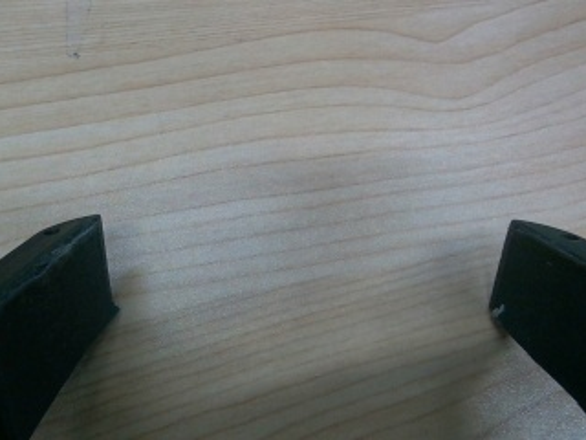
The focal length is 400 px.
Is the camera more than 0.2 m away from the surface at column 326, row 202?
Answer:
no
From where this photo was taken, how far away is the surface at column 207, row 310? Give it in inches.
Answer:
about 3.9 in
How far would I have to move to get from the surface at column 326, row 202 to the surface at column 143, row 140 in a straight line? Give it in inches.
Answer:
about 2.3 in
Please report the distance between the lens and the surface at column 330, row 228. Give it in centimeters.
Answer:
about 11.0 cm
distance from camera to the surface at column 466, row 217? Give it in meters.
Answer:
about 0.114 m
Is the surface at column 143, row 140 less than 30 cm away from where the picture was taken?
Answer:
yes
